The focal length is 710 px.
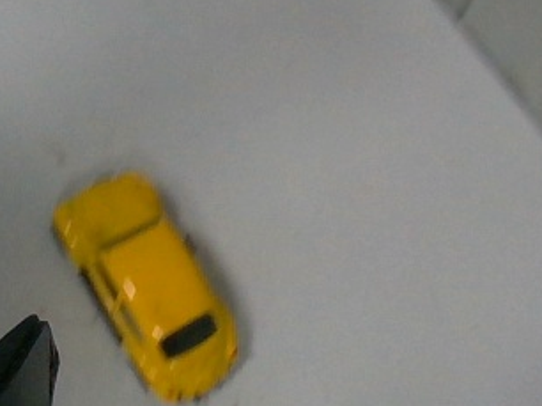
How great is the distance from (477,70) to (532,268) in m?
0.131

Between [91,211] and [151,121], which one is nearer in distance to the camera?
[91,211]

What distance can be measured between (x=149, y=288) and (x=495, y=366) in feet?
0.598

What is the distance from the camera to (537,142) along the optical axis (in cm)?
42.9

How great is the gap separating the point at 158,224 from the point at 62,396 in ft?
0.278

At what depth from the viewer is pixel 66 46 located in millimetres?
385

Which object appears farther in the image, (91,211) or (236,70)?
(236,70)

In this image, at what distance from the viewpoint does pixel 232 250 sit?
0.355 metres

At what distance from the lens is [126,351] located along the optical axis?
320mm

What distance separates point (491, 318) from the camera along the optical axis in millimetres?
372

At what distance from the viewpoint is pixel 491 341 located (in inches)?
14.44

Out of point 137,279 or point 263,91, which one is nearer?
point 137,279

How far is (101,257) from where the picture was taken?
0.994 ft

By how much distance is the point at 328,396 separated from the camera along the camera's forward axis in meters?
0.335

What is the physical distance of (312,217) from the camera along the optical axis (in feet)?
1.226

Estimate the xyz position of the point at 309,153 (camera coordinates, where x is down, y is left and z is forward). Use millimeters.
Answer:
(-28, -21, 390)

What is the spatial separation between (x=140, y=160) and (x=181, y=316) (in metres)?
0.104

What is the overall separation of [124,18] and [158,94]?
55 millimetres

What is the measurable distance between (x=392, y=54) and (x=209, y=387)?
235mm

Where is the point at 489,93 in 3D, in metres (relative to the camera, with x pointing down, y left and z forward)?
(-0.068, -0.136, 0.438)

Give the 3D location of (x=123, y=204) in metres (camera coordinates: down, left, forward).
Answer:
(0.001, 0.066, 0.314)
